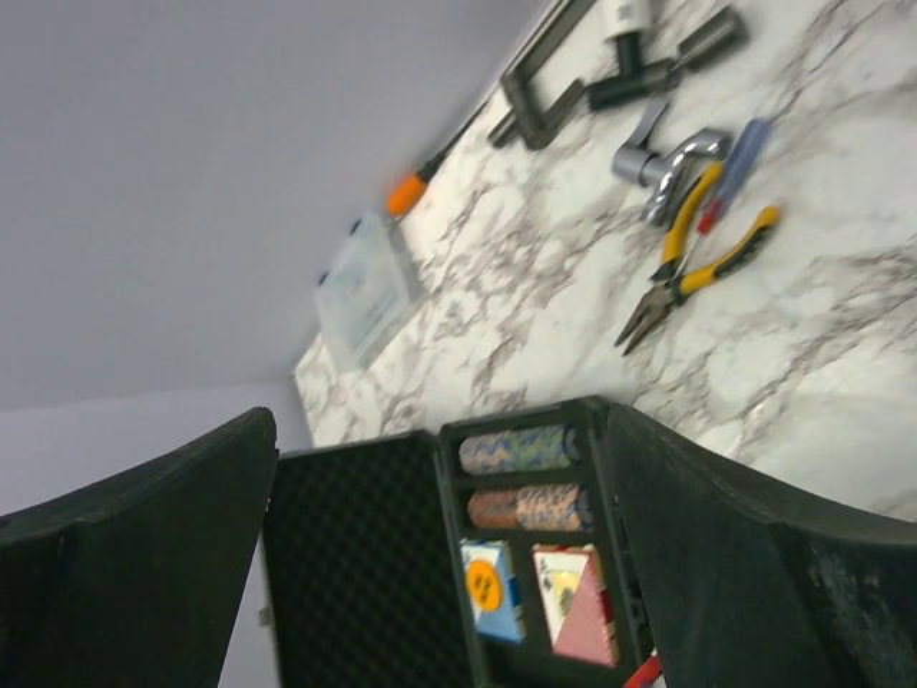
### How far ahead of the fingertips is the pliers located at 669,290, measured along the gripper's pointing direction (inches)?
9.3

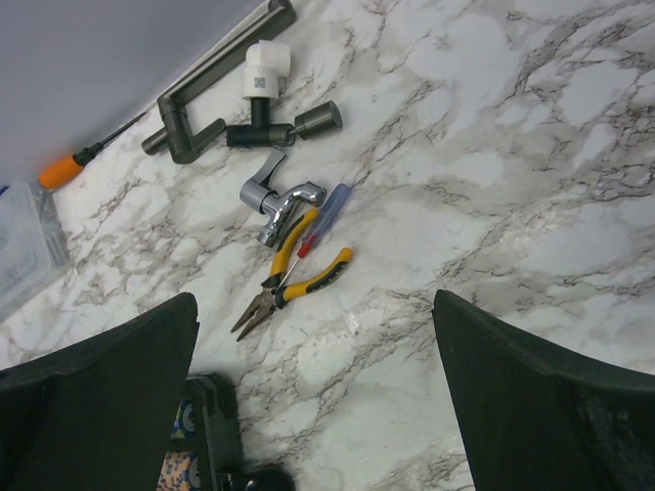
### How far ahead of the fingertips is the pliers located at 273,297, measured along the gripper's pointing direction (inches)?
5.7

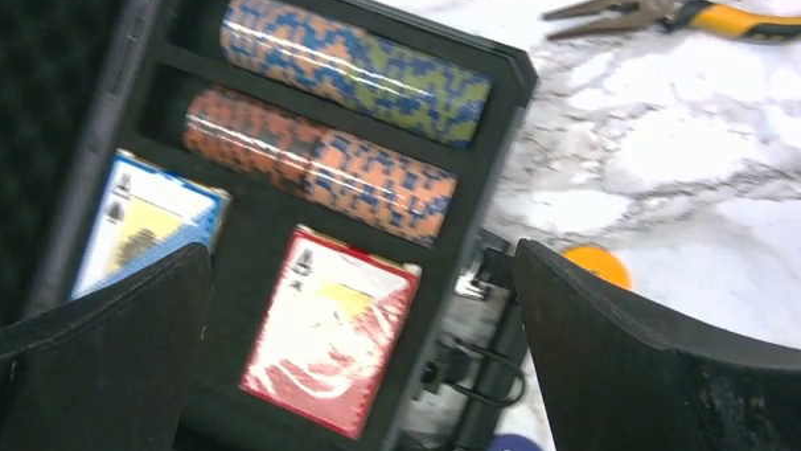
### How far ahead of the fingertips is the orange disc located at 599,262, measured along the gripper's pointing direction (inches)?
3.1

